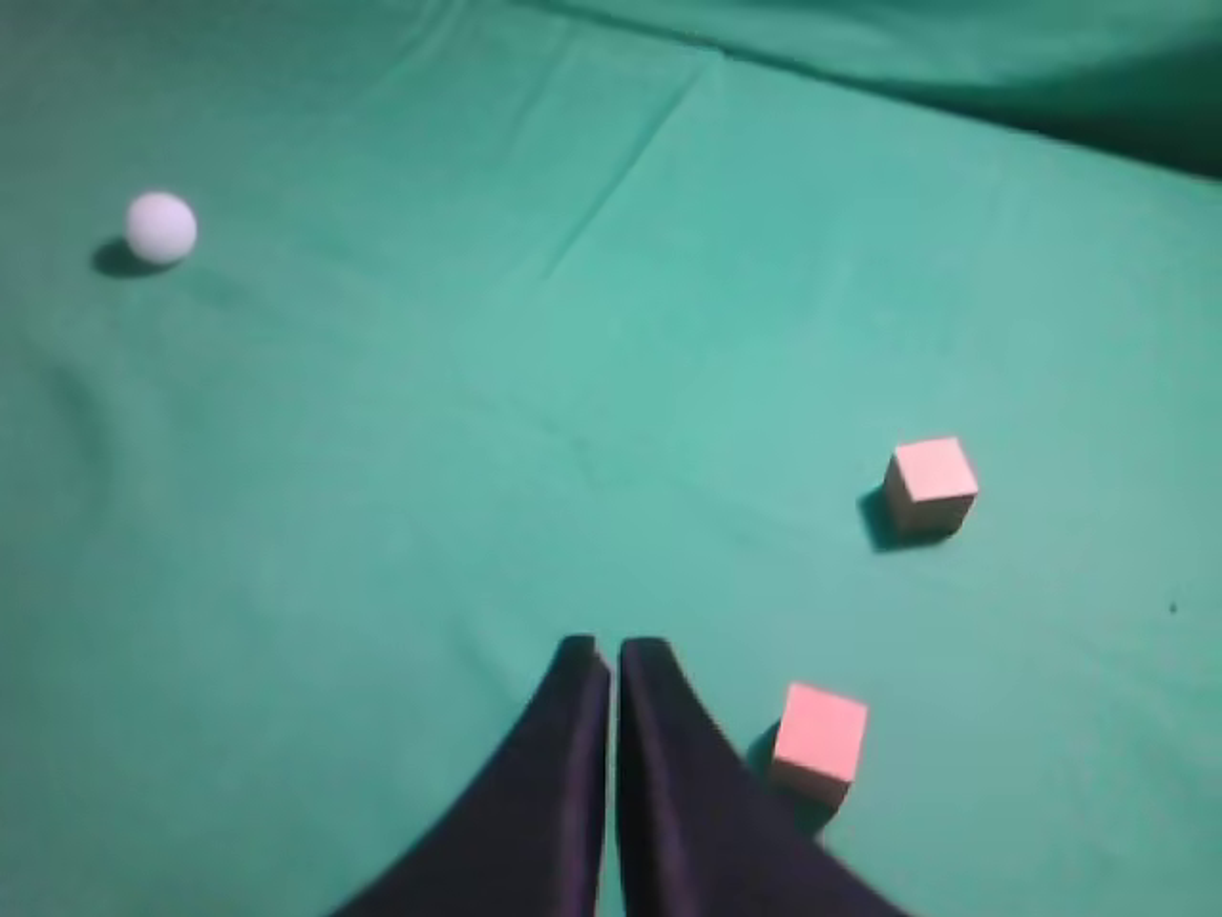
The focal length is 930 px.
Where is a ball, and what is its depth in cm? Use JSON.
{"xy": [163, 230], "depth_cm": 56.4}
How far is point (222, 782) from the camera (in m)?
0.387
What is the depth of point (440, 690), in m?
0.408
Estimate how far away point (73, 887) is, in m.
0.363
